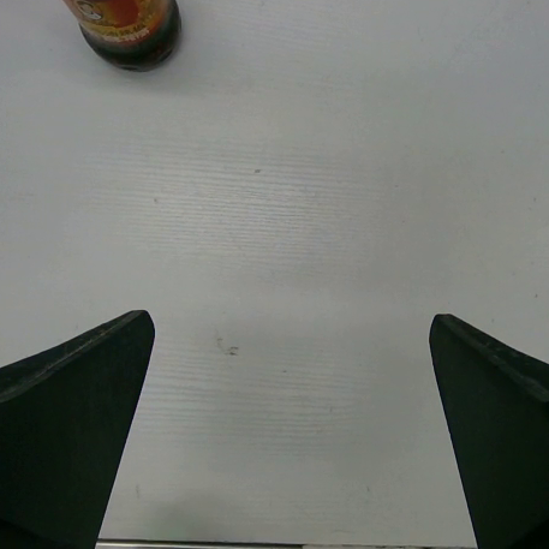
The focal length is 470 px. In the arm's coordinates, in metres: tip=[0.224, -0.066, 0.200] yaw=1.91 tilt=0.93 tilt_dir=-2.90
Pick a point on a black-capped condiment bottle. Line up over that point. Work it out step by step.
Black-capped condiment bottle: pixel (127, 13)
Where the gripper would land: (268, 303)
Offset right in the picture ~ -0.083 m
Offset up in the picture ~ 0.163 m
Picture right, in the arm's axes = (cos(yaw), sin(yaw)) = (cos(1.91), sin(1.91)) = (-0.333, 0.943)
Picture up, in the arm's axes = (-sin(yaw), cos(yaw)) = (-0.943, -0.333)
Move = offset right * picture right + offset up * picture up = -0.083 * (-0.333, 0.943) + 0.163 * (-0.943, -0.333) = (-0.126, -0.133) m
Goal = tip + move = (0.224, -0.066) + (-0.126, -0.133) = (0.098, -0.199) m
Distance to move = sqrt((-0.126)**2 + (-0.133)**2) = 0.183 m
Lined up to begin with (within 0.02 m)? 0.183 >= 0.02, so no
